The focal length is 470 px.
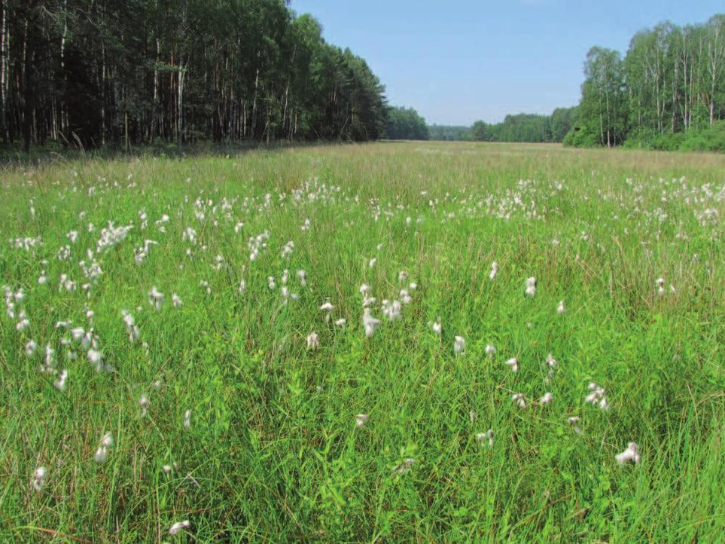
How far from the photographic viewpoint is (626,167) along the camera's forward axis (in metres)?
11.7

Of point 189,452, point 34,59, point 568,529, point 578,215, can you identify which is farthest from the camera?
point 34,59

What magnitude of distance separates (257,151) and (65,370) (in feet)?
56.5

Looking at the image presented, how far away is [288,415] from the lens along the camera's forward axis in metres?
1.77

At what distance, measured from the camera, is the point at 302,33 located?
1801 inches

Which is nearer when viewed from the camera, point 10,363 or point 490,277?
point 10,363

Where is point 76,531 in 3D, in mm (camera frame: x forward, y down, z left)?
(1298, 722, 796)

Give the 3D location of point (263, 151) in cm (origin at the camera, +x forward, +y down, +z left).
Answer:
(1753, -454, 374)

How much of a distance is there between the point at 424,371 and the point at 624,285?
71.5 inches

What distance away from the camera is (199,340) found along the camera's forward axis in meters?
2.31

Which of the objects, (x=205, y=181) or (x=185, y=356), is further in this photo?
(x=205, y=181)

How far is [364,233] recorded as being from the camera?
13.9 feet

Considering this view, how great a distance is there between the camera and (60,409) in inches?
69.6

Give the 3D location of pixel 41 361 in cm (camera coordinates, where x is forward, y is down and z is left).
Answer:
(212, 41, 146)

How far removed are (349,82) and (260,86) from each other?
3013 cm

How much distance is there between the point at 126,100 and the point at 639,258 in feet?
75.8

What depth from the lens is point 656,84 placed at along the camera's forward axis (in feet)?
192

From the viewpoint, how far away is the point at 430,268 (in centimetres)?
323

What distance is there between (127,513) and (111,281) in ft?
7.32

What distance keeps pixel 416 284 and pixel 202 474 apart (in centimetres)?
167

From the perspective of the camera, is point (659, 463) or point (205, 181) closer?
point (659, 463)

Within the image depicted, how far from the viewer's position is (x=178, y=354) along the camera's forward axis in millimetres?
2143

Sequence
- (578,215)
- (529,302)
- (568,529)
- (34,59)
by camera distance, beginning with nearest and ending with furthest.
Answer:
(568,529) < (529,302) < (578,215) < (34,59)
